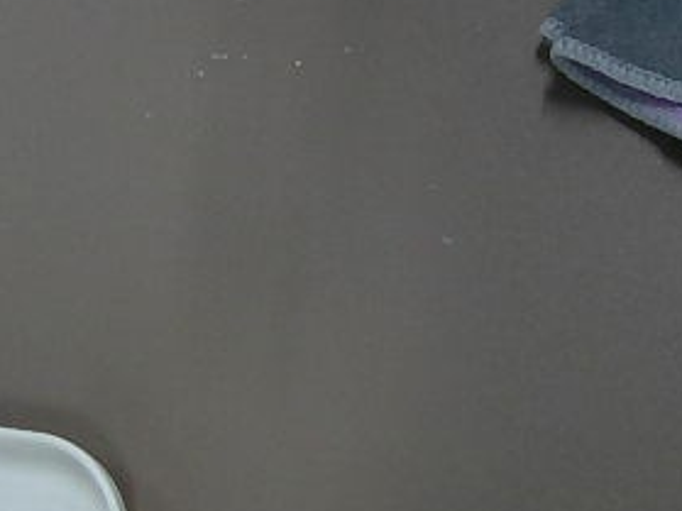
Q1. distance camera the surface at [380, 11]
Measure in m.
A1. about 0.367 meters

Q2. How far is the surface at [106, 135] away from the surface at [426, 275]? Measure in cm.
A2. about 12.2 centimeters

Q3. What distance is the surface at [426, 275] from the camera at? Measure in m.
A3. about 0.341 meters

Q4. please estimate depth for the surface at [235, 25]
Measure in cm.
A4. about 38.0 centimeters

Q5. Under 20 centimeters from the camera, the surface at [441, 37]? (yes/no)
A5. no

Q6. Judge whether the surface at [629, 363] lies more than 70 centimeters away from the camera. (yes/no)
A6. no

